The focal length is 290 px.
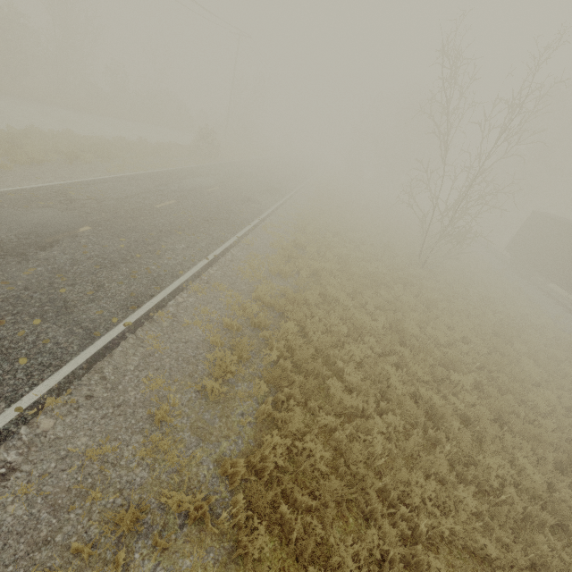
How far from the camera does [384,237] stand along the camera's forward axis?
2056cm

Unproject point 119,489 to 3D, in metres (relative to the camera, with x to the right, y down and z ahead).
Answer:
(-2.39, 2.92, 4.11)

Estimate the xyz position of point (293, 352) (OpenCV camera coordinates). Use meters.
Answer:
(0.20, 1.77, 7.59)

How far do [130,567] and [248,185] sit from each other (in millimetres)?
20915

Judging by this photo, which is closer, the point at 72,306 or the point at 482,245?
the point at 72,306

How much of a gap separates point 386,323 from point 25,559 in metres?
10.0

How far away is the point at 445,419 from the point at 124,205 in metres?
13.1

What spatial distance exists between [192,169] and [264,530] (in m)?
21.0

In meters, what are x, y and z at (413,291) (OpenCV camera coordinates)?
(6.20, 0.28, 13.91)

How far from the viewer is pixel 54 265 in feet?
23.7

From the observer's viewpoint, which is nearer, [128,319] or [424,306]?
[128,319]

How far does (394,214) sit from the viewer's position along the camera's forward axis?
3116 cm

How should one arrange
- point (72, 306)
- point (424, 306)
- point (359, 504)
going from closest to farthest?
point (359, 504), point (72, 306), point (424, 306)

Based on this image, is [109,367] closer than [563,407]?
Yes

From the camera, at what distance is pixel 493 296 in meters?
17.4

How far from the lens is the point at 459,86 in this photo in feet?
47.9

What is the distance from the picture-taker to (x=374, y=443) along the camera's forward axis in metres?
5.86

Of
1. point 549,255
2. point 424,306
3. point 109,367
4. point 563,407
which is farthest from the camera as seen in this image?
point 549,255

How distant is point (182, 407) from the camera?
5.44 metres

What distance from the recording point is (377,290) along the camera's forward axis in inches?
501

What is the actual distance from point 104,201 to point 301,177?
84.5 feet

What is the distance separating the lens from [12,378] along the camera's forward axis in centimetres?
473
